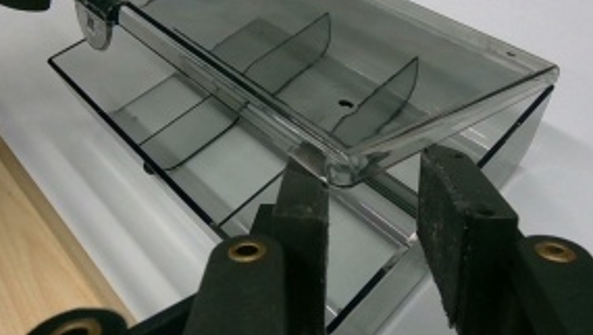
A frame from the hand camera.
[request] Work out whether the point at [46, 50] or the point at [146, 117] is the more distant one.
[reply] point at [46, 50]
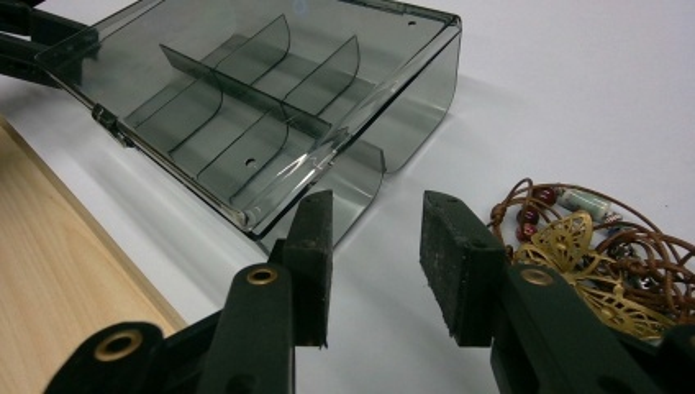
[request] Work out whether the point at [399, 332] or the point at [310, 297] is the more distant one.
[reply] point at [399, 332]
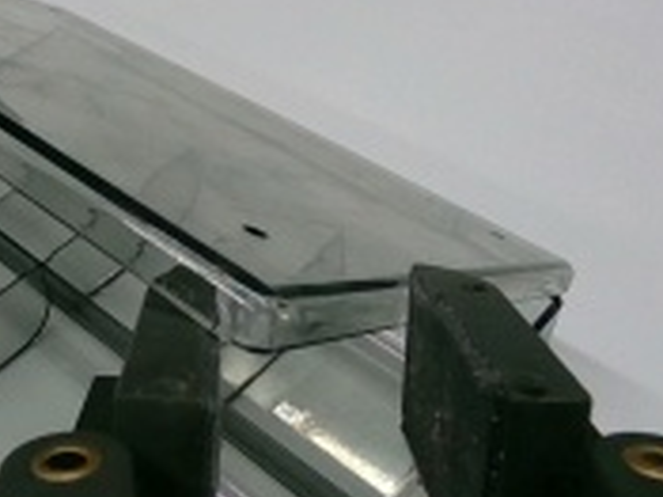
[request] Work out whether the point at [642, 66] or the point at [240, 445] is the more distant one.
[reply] point at [642, 66]
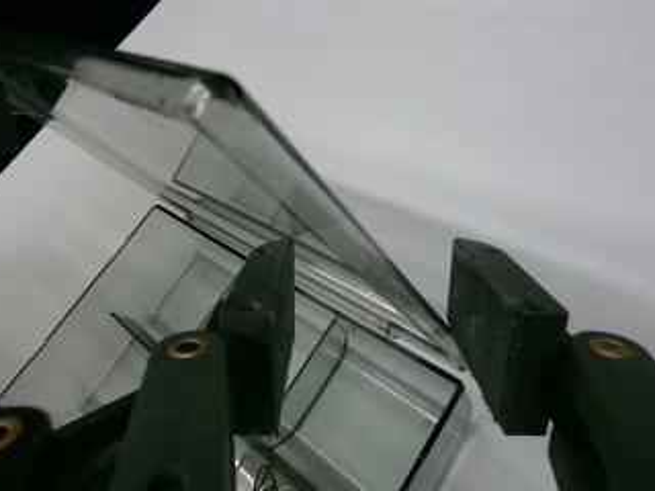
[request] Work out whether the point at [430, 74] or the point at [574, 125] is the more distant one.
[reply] point at [430, 74]
